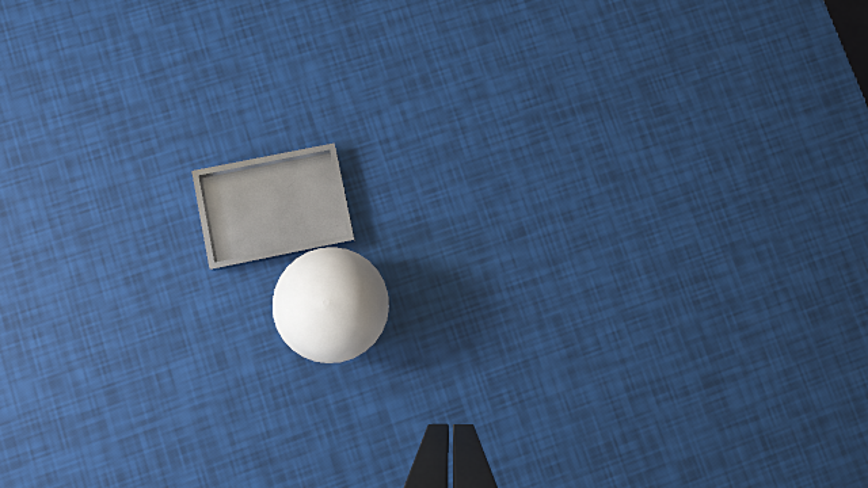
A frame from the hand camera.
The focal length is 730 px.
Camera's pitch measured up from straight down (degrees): 8 degrees
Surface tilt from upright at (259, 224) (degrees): 90 degrees
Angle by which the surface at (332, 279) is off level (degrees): 23 degrees
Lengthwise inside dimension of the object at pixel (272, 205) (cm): 8.2 cm
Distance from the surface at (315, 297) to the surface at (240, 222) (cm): 9.6 cm
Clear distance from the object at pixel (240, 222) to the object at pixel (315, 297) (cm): 1.0 cm
